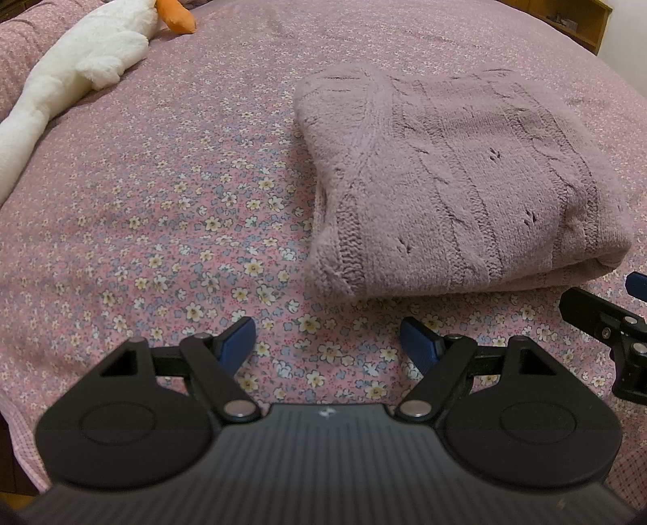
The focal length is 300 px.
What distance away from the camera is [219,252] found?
0.619ft

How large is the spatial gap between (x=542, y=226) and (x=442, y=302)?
0.078m

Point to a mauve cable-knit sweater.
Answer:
[452,181]

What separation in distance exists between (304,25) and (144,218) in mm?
515

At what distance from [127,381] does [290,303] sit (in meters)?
0.118

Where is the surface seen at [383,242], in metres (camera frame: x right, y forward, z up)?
(0.025, 0.135, 0.005)

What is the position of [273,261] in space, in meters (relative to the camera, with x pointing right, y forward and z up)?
(-0.034, 0.184, -0.006)

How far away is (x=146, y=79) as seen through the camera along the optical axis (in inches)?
15.72

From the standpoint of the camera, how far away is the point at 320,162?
0.495 feet

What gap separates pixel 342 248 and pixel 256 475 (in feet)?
0.318

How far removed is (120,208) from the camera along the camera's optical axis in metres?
0.214

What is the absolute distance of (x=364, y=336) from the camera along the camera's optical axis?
0.539ft

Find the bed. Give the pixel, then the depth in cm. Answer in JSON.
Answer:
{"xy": [161, 135], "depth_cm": 27.2}

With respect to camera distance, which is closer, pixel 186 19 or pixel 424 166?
pixel 424 166

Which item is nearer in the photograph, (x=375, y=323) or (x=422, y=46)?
(x=375, y=323)

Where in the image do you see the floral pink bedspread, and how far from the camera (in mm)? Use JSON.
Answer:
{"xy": [182, 201], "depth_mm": 213}

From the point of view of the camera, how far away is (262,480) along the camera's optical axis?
40 millimetres

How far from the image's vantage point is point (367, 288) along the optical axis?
134mm

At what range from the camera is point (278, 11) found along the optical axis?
57.8 cm

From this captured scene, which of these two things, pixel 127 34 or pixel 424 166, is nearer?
pixel 424 166
